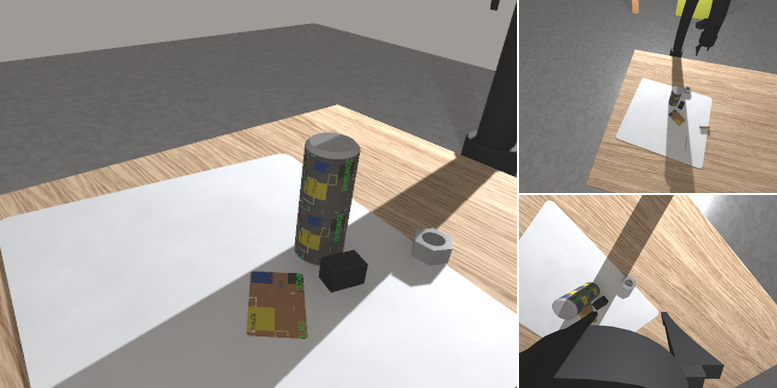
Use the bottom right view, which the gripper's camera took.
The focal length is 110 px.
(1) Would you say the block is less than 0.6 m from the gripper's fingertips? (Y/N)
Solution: Y.
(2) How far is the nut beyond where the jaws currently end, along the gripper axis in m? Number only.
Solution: 0.24
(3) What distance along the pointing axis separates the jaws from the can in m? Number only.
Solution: 0.13
